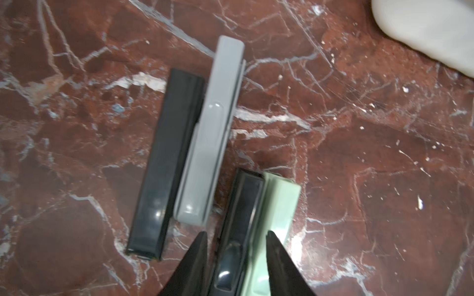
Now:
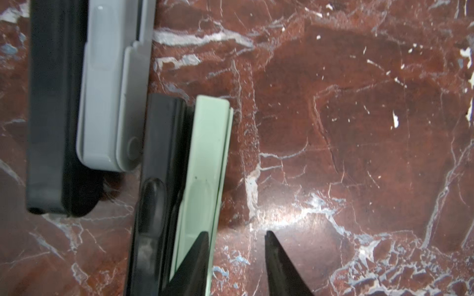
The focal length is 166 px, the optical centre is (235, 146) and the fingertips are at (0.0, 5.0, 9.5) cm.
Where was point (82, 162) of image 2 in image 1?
[175, 217]
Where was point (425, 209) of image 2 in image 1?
[442, 284]
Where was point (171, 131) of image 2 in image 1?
[255, 205]
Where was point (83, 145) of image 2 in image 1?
[180, 203]
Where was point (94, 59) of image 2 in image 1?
[203, 139]
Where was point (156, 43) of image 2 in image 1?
[233, 117]
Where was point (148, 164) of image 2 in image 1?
[231, 229]
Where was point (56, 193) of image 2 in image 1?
[153, 246]
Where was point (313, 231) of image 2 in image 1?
[345, 292]
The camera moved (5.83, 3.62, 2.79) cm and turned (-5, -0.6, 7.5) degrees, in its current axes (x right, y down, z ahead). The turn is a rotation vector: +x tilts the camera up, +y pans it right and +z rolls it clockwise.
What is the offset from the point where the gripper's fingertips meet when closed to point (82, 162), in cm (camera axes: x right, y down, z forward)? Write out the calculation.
Same point in image 1: (175, 217)
Lens distortion: small
Without the rotation = (175, 217) rotated by (5, 0.6, -7.5) degrees = (187, 207)
Parallax in x = 187 − 82 = 105 px
Pixels from centre = 187 − 235 = -48 px
Depth = (focal length × move right − pixels from centre × move ahead) ÷ parallax = (166 × 5.83 − (-48) × 2.79) ÷ 105 = (967.78 − (-133.92)) ÷ 105 = 1101.7 ÷ 105 = 10.5 cm
Right of the camera = (x − centre x) × depth ÷ focal length = (82 − 235) × 10.5 ÷ 166 = -9.7 cm
Down from the camera = (y − centre y) × depth ÷ focal length = (162 − 146) × 10.5 ÷ 166 = 1.0 cm
From the fingertips = (right, down, depth) − fingertips = (-9.7, 1.0, 10.5) − (0.0, 5.0, 9.5) = (-9.7, -4.0, 1.0) cm
Between the fingers? no
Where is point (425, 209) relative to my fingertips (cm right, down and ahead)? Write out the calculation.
Same point in image 1: (442, 284)
Lens distortion: small, but non-square pixels can throw off triangulation
Depth ≈ 15.2 cm
Right of the camera ≈ 17.5 cm
Down from the camera ≈ 5.4 cm
From the fingertips = (right, down, depth) − fingertips = (17.5, 5.4, 15.2) − (0.0, 5.0, 9.5) = (17.5, 0.4, 5.7) cm
Between the fingers? no
